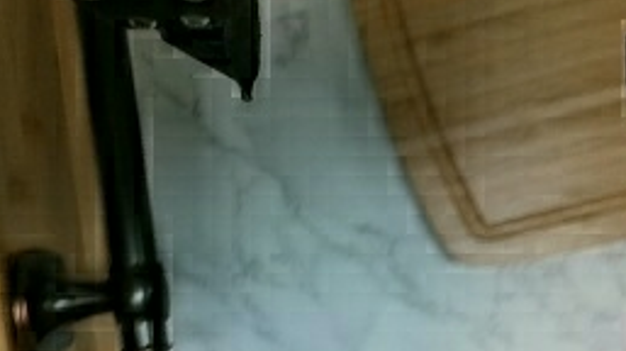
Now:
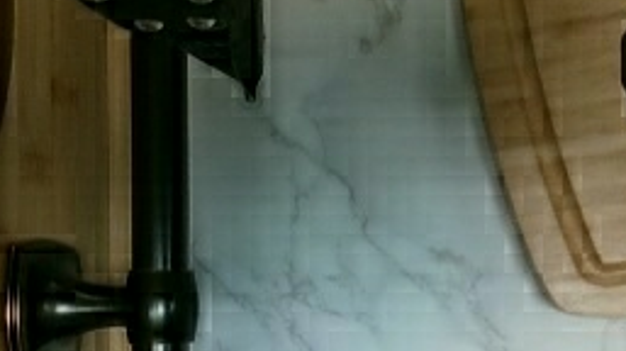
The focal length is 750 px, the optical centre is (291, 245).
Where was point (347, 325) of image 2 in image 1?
[292, 294]
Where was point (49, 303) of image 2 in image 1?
[50, 299]
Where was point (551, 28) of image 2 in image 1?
[428, 38]
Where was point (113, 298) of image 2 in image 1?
[96, 292]
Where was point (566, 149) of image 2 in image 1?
[449, 136]
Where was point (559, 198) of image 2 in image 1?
[448, 174]
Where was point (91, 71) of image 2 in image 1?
[55, 105]
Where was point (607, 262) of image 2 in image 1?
[490, 221]
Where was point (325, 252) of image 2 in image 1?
[267, 235]
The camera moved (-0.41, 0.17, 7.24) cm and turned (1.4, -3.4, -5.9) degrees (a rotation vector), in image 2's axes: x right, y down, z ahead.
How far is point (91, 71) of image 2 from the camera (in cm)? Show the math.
Match in image 1: (55, 105)
Lens distortion: small
Corrected for the turn = (55, 105) rotated by (-1.4, 3.4, 5.9) degrees = (118, 105)
Disparity in y = 105 - 71 = 34 px
Pixels from centre = 105 - 245 = -140 px
Depth = (focal length × move down - pixels from centre × move ahead) / disparity = (750 × 0.17 - (-140) × 7.24) / 34 = (127.5 - (-1013.6)) / 34 = 1141.1 / 34 = 33.6 cm
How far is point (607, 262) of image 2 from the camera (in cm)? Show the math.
Match in image 1: (490, 221)
Lens distortion: small
Corrected for the turn = (490, 221) rotated by (-1.4, 3.4, 5.9) degrees = (539, 262)
Disparity in x = 539 - 607 = -68 px
Pixels from centre = 539 - 291 = 248 px
Depth = (focal length × move right - pixels from centre × move ahead) / disparity = (750 × (-0.41) - 248 × 7.24) / (-68) = (-307.5 - 1795.52) / (-68) = -2103.02 / (-68) = 30.9 cm
